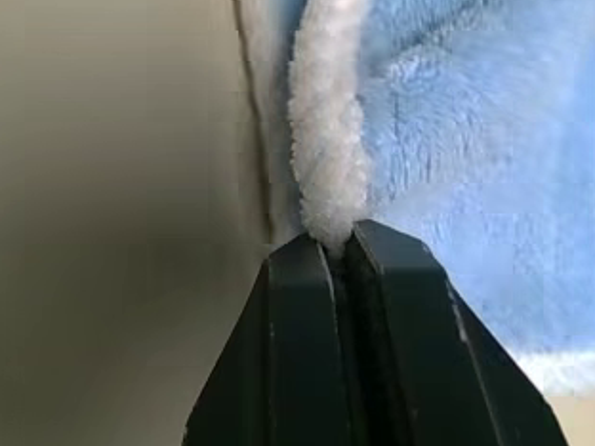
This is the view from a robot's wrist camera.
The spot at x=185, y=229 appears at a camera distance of 10.8 centimeters.
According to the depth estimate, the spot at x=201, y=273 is 10.7 centimeters from the camera.
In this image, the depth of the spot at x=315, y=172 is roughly 10.1 centimeters.
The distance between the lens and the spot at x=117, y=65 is 10.6 centimeters.
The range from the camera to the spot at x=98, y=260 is 9.8 centimeters.
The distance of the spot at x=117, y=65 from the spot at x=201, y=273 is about 3.2 centimeters.
